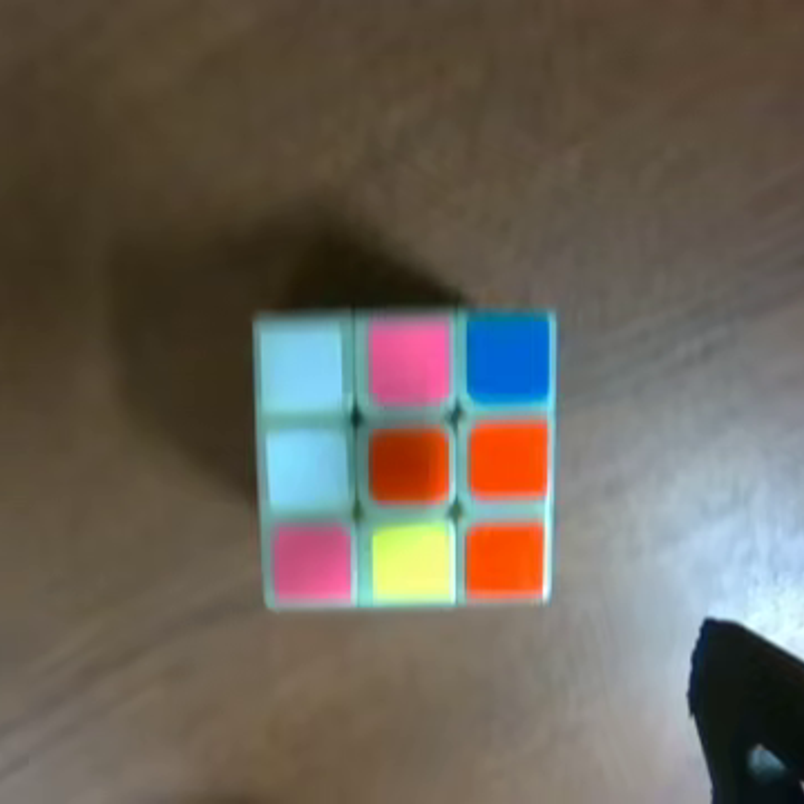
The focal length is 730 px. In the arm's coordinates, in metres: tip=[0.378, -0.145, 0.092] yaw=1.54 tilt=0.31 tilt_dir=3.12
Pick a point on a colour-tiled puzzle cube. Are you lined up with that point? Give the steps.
Colour-tiled puzzle cube: pixel (407, 416)
Where the gripper would land: (310, 552)
Error right in the picture ~ 0.018 m
Error up in the picture ~ 0.027 m
Picture right, in the arm's axes = (cos(yaw), sin(yaw)) = (cos(1.54), sin(1.54)) = (0.031, 1.000)
Picture up, in the arm's axes = (-sin(yaw), cos(yaw)) = (-1.000, 0.031)
Move = error right * picture right + error up * picture up = 0.018 * (0.031, 1.000) + 0.027 * (-1.000, 0.031) = (-0.026, 0.019) m
Goal = tip + move = (0.378, -0.145) + (-0.026, 0.019) = (0.352, -0.126) m
Length of the move = sqrt((-0.026)**2 + 0.019**2) = 0.032 m
Lined up (within 0.02 m)? 0.032 >= 0.02, so no
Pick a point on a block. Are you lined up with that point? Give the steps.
Block: pixel (412, 546)
Where the gripper would land: (310, 552)
Error right in the picture ~ 0.019 m
Error up in the picture ~ 0.002 m
Picture right, in the arm's axes = (cos(yaw), sin(yaw)) = (cos(1.54), sin(1.54)) = (0.031, 1.000)
Picture up, in the arm's axes = (-sin(yaw), cos(yaw)) = (-1.000, 0.031)
Move = error right * picture right + error up * picture up = 0.019 * (0.031, 1.000) + 0.002 * (-1.000, 0.031) = (-0.001, 0.019) m
Goal = tip + move = (0.378, -0.145) + (-0.001, 0.019) = (0.377, -0.126) m
Length of the move = sqrt((-0.001)**2 + 0.019**2) = 0.019 m
Lined up (within 0.02 m)? 0.019 < 0.02, so yes
